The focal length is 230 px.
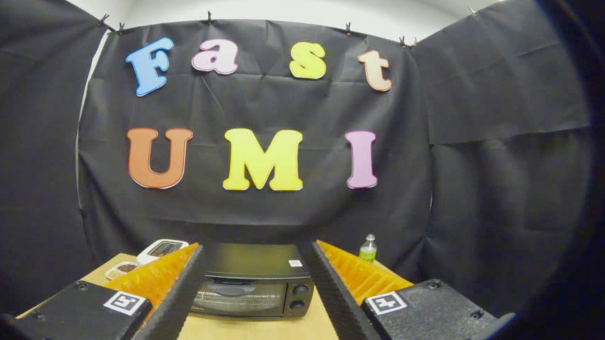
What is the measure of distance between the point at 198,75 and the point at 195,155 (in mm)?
468

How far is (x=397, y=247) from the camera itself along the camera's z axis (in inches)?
42.09

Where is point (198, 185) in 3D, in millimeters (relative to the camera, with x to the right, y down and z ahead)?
(-435, 77, 887)

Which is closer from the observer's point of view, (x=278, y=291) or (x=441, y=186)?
(x=278, y=291)

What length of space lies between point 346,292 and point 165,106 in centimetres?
111.2

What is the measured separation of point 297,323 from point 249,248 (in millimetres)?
301

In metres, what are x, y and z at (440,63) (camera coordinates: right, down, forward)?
(0.880, -0.706, 1.055)

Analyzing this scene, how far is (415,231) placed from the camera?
1098mm

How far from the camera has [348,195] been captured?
1034mm

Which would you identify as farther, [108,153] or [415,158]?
[415,158]

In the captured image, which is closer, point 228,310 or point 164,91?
point 228,310

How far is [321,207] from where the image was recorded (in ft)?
3.26

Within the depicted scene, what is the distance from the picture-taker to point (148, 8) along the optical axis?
0.92 metres

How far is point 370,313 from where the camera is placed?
0.220 feet

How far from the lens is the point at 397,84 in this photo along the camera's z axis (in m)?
1.18

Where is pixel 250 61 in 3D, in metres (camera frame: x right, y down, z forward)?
(-0.242, -0.632, 1.019)

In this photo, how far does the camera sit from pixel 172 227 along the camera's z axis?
0.83 meters

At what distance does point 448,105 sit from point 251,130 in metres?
1.08

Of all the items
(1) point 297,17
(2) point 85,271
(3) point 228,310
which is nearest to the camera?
(3) point 228,310

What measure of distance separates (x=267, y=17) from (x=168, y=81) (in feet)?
2.51

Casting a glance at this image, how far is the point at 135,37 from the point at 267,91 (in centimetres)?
95.5

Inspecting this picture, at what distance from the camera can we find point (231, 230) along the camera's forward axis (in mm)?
892

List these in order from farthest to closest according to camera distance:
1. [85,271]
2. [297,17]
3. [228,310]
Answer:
[297,17], [85,271], [228,310]
